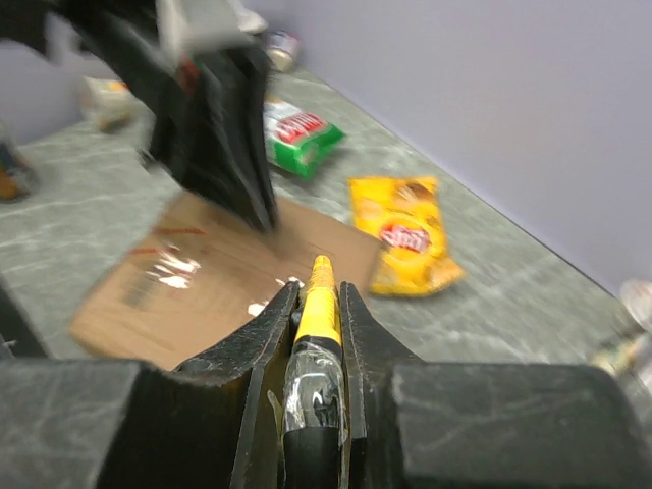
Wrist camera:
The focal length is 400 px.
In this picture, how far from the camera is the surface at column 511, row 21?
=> 57.2 centimeters
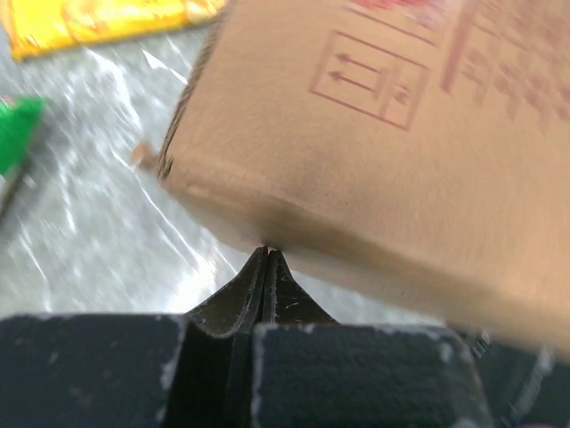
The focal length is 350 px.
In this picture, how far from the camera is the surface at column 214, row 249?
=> 35.0 centimeters
